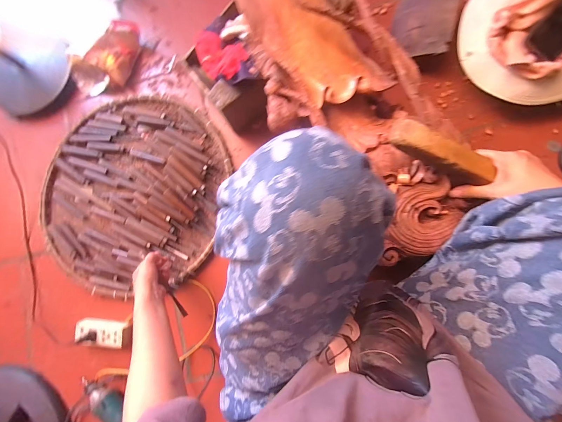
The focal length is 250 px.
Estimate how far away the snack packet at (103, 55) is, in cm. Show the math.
Edge pixels: (114, 20), (114, 90)
Real size ≈ 19.4 cm
Size in pixels = 90 - 20 = 70 px
Distance from the camera = focal length · real size / size in pixels = 250 · 19.4 / 70 = 69.3 cm
